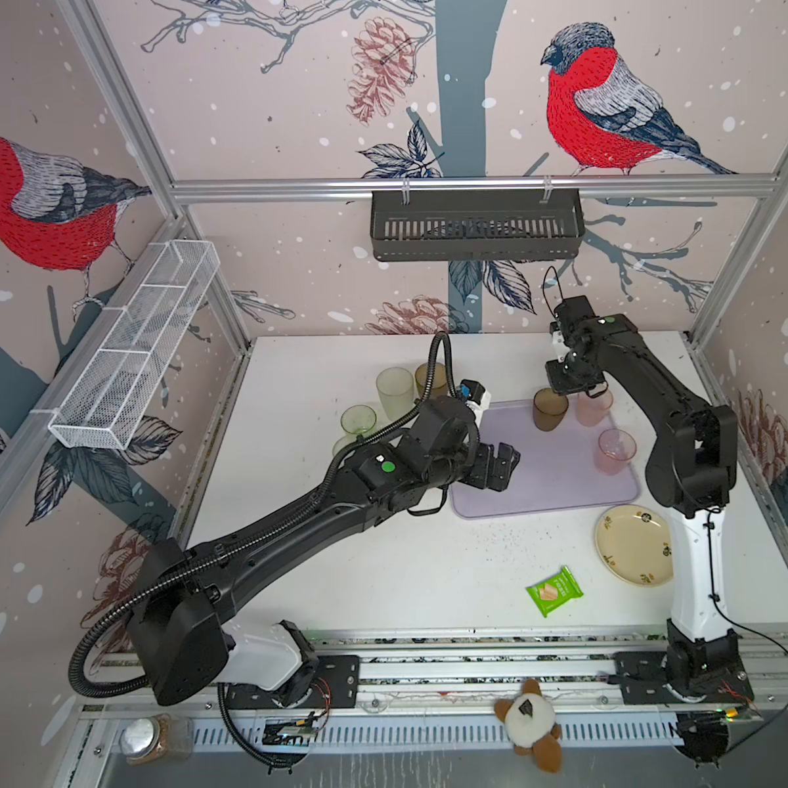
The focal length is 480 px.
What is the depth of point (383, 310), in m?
1.209
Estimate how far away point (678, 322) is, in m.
1.224
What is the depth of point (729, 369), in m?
1.132
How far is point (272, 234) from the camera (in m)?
1.048
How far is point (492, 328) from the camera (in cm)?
124.8
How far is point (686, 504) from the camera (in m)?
0.597
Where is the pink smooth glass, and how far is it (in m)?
(610, 458), 0.922 m
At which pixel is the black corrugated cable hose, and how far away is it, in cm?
(417, 408), 58.3 cm
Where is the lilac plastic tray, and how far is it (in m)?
(557, 470), 0.985 m
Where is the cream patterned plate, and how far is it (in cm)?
(633, 542), 87.3 cm
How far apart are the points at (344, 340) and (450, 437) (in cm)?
74.4
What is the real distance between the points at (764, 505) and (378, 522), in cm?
84.3
